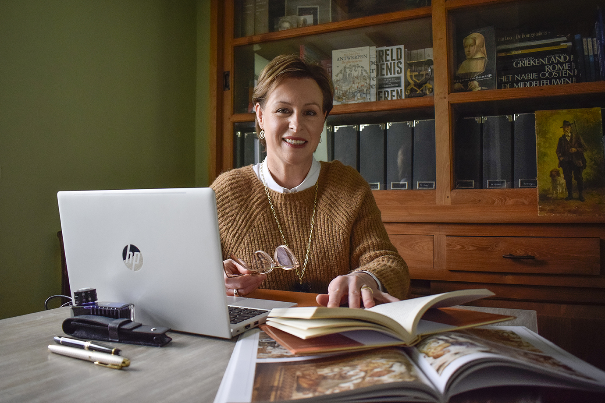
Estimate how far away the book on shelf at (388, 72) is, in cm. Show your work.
Edge pixels: (389, 46), (390, 99)
Real size: about 24.2 cm
Size in pixels = sqrt((390 - 389)^2 + (99 - 46)^2) = 53 px
Focal length: about 420 px
Distance = focal length * real size / size in pixels = 420 * 24.2 / 53 = 191.8 cm
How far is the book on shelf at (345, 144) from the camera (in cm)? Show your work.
Edge pixels: (356, 124), (356, 169)
Real size: about 20.9 cm
Size in pixels = 169 - 124 = 45 px
Distance = focal length * real size / size in pixels = 420 * 20.9 / 45 = 195.1 cm
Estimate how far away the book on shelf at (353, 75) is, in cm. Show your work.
Edge pixels: (351, 48), (351, 103)
Real size: about 25.7 cm
Size in pixels = 103 - 48 = 55 px
Distance = focal length * real size / size in pixels = 420 * 25.7 / 55 = 196.3 cm
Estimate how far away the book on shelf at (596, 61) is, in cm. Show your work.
Edge pixels: (594, 37), (598, 80)
Real size: about 17.0 cm
Size in pixels = sqrt((598 - 594)^2 + (80 - 37)^2) = 43 px
Distance = focal length * real size / size in pixels = 420 * 17.0 / 43 = 166.0 cm
